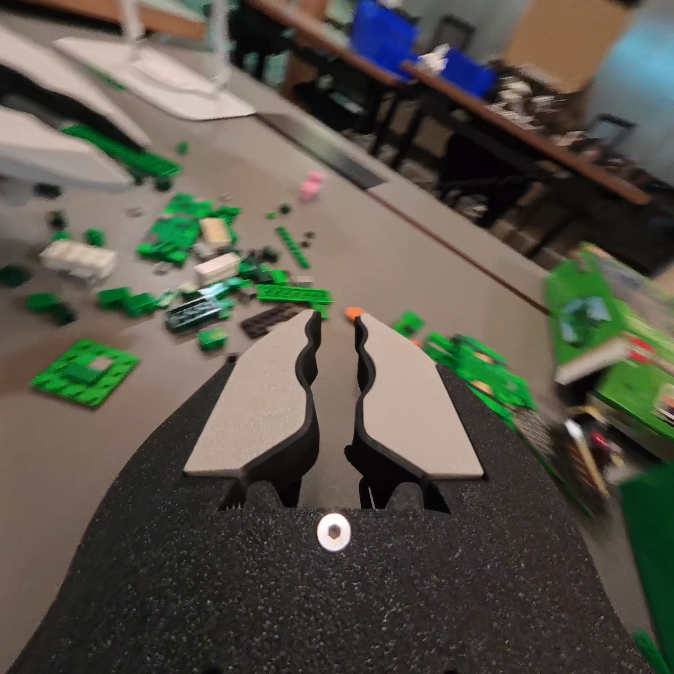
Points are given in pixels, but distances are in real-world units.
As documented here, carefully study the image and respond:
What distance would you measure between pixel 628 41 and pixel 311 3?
8.315ft

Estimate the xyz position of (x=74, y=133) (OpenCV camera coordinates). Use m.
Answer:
(-0.259, -0.200, 0.279)

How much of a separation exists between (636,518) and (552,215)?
3.869 m

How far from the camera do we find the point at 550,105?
4.479ft

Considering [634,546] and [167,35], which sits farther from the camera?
[167,35]

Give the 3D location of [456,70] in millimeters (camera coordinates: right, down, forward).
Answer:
(577, -1288, 1366)

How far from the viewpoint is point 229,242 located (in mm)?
247

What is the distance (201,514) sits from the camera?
55 millimetres

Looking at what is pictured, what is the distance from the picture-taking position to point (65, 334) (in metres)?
0.162

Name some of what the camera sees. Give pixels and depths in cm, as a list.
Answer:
- table (383, 237): 38.1 cm
- model (477, 364): 17.4 cm
- square plate (85, 370): 14.8 cm

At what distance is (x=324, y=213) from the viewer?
1.194 feet

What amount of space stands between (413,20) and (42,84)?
260.9 cm

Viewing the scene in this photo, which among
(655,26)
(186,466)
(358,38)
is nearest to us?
(186,466)

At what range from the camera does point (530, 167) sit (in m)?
1.273

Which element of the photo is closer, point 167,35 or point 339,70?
point 167,35

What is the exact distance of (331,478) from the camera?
164mm

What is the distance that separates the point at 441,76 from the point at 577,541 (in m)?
1.971

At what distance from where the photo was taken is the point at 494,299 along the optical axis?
0.382 m
